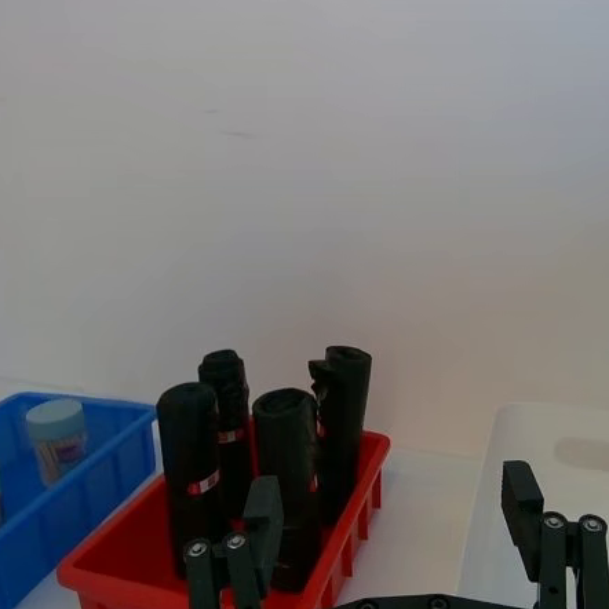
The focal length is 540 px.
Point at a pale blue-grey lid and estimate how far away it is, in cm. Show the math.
Location: (55, 419)
Endpoints: (51, 401), (59, 438)
Size in pixels = √((59 - 51)² + (438 - 401)²) = 38 px
True size ≈ 3.8 cm
Depth = focal length · true size / size in pixels = 540 · 3.8 / 38 = 54.0 cm
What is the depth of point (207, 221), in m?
0.612
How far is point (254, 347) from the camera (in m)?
0.652
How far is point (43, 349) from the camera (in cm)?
75.3
